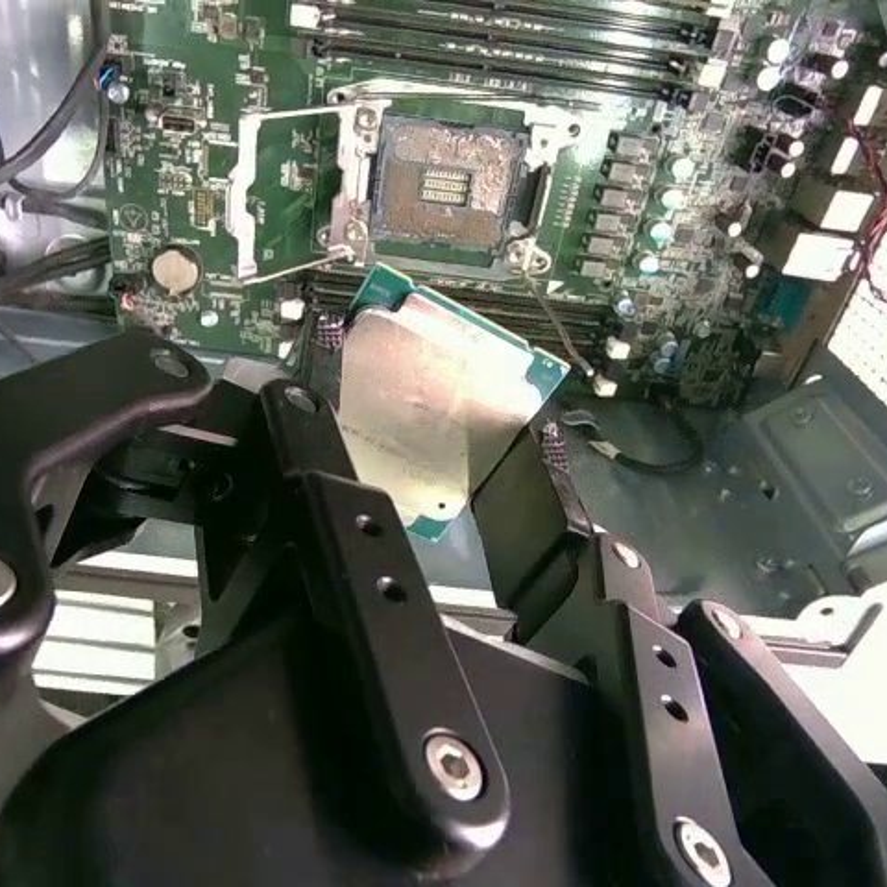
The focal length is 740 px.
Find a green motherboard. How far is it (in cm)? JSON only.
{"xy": [579, 161], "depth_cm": 29.7}
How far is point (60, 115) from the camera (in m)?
0.25
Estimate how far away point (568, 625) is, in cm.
11.1
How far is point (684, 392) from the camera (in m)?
0.36
